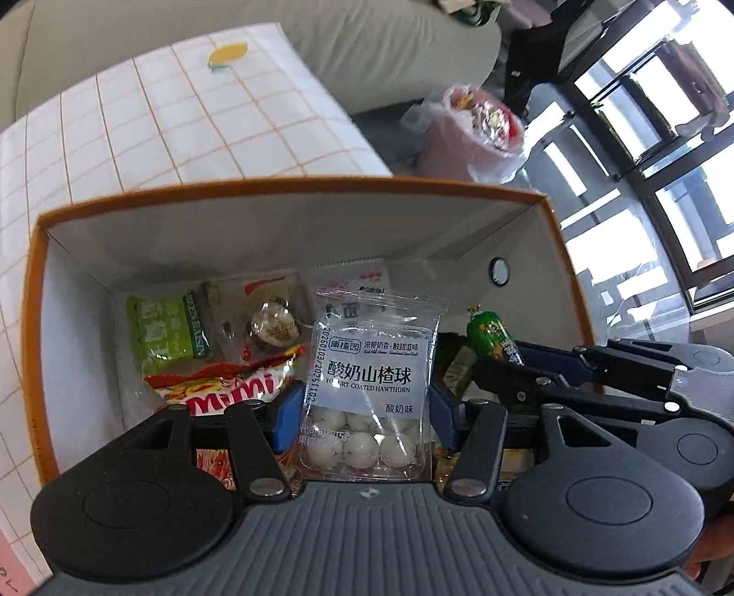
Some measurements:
depth reading for the orange-rimmed white box @ (293, 185) (centimetres)	14
the red Mimi bag @ (225, 390) depth from viewpoint (centimetres)	14
viewer distance to the green raisin pack @ (167, 333) (centimetres)	17
point (544, 299) depth from viewpoint (centimetres)	22
lens-to-point (532, 559) distance (centimetres)	4
point (176, 396) observed depth (centimetres)	13
